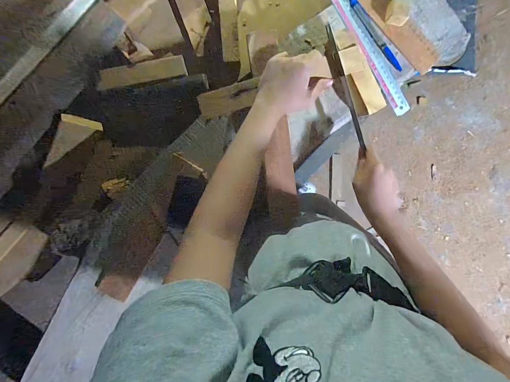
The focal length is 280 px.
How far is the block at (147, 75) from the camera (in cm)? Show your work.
Edge pixels: (98, 81), (185, 64)
Real size ≈ 15.7 cm
Size in the image = √((185 − 98)² + (81 − 64)²) = 89 px
Depth = focal length × real size ÷ size in the image = 280 × 15.7 ÷ 89 = 49.4 cm
